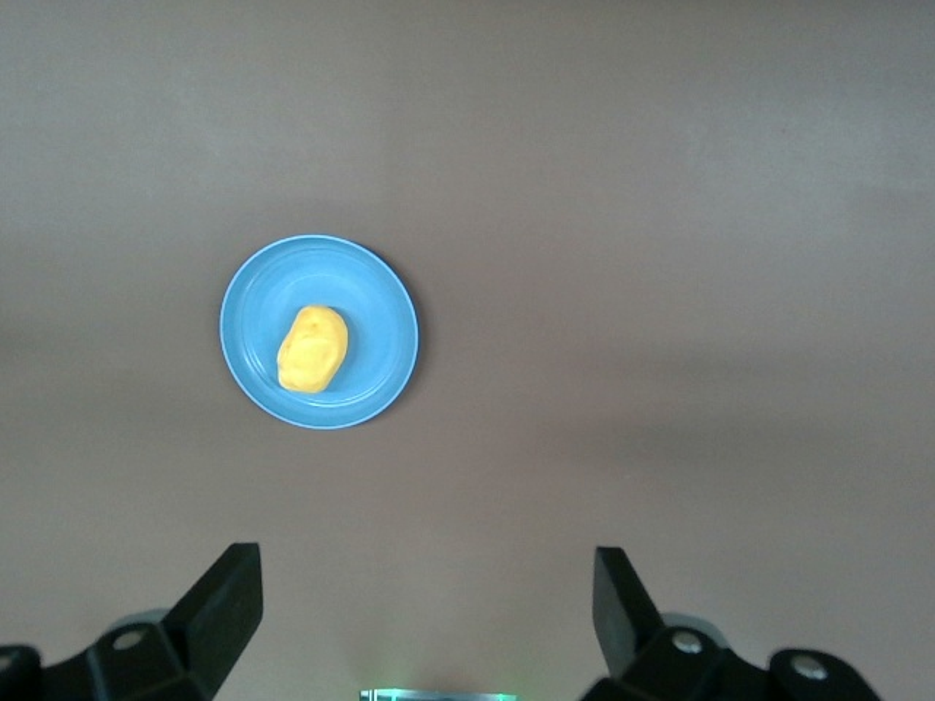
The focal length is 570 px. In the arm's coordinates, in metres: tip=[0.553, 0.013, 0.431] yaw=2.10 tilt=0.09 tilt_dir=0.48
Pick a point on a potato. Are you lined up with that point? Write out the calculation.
Potato: at (314, 349)
Where the gripper would land: (458, 324)
Gap right in the image ≈ -0.139 m
Gap up in the image ≈ -0.016 m
Image right, in the arm's axes = (cos(yaw), sin(yaw)) = (cos(2.10), sin(2.10)) = (-0.505, 0.863)
Image up, in the arm's axes = (-sin(yaw), cos(yaw)) = (-0.863, -0.505)
Move = gap right * image right + gap up * image up = -0.139 * (-0.505, 0.863) + (-0.016) * (-0.863, -0.505) = (0.084, -0.112) m
Goal = tip + move = (0.553, 0.013) + (0.084, -0.112) = (0.637, -0.099) m
Distance to move = sqrt(0.084^2 + (-0.112)^2) = 0.140 m
Lined up (within 0.02 m)? 0.140 >= 0.02, so no
